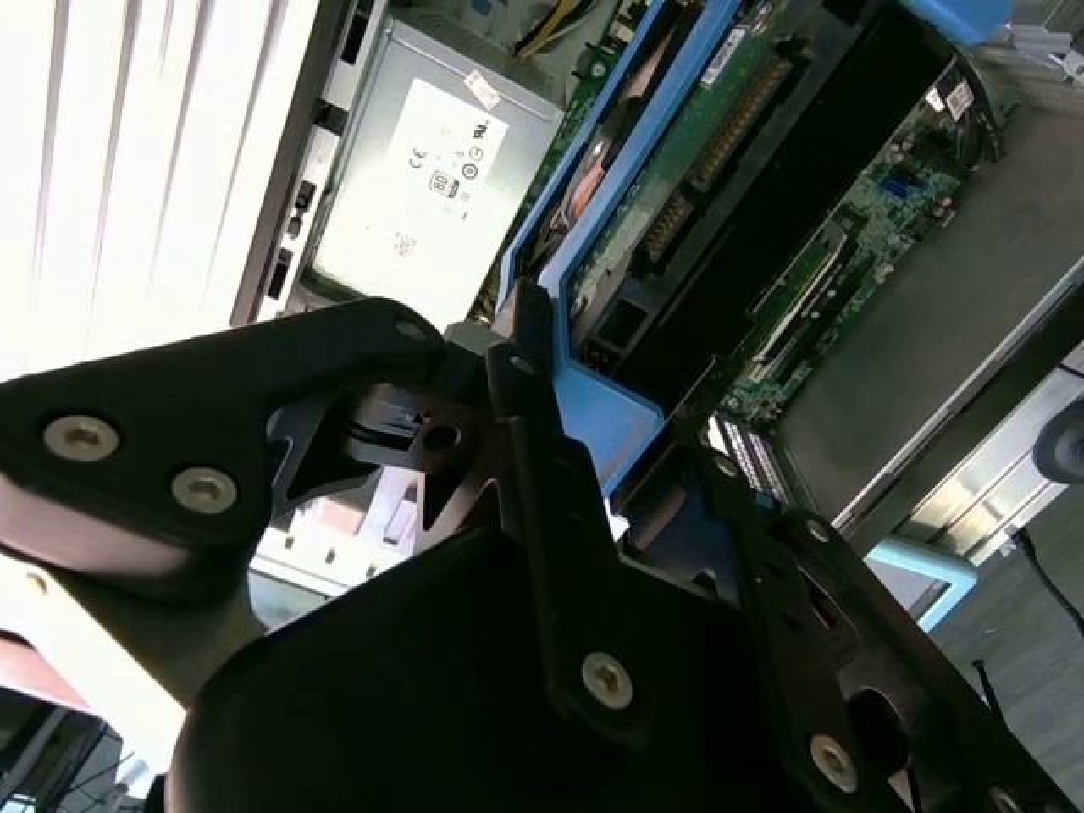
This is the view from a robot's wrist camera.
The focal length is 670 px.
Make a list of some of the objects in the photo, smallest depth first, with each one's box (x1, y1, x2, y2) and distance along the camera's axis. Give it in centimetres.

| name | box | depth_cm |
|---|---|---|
| green circuit board | [572, 2, 786, 301] | 11.9 |
| blue plastic bracket | [500, 0, 738, 496] | 13.0 |
| silver power supply unit | [261, 3, 564, 329] | 28.5 |
| green circuit board | [720, 100, 969, 427] | 42.3 |
| blue plastic bracket | [867, 537, 977, 632] | 57.3 |

